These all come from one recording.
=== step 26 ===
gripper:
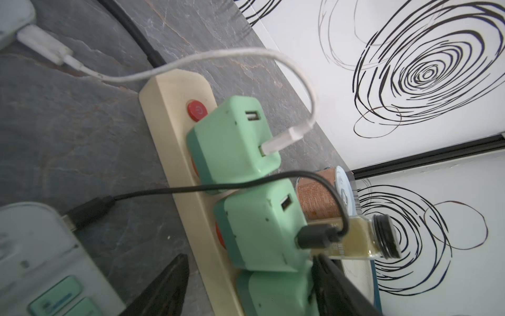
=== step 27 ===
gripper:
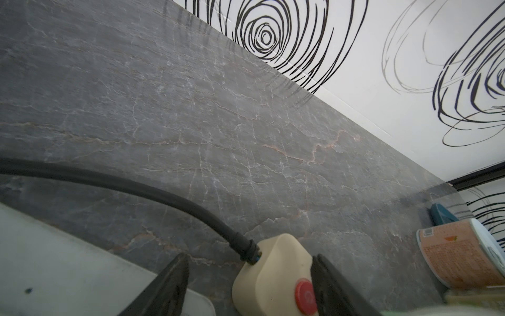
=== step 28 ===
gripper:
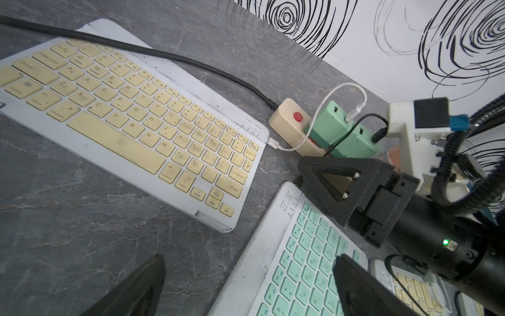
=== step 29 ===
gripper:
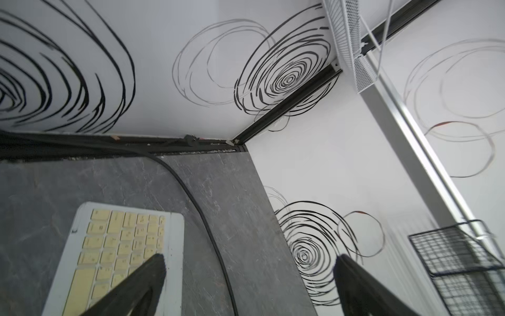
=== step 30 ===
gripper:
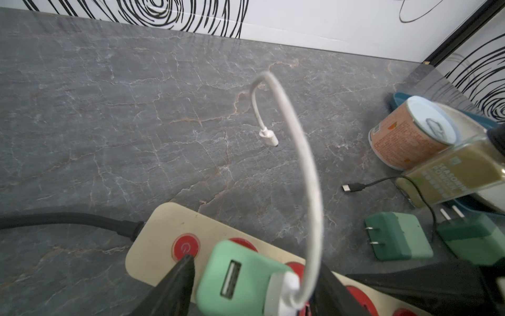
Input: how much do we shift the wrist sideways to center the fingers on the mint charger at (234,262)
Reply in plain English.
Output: Should be 0.7 cm left.
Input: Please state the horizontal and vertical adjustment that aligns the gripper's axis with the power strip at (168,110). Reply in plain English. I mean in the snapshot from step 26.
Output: Slide 5.1 cm left and 6.4 cm up.
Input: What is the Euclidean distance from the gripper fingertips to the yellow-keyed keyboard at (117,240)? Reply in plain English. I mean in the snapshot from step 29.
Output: Close to 24.5 cm.
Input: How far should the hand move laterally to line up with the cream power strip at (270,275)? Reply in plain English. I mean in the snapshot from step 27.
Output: My estimate is 1.1 cm right.
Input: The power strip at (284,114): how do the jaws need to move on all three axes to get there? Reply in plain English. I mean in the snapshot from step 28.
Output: 4.7 cm right, 2.8 cm up and 18.8 cm forward in the hand's frame.
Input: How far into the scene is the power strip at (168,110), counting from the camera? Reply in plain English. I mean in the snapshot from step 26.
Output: Somewhere near 11.0 cm.
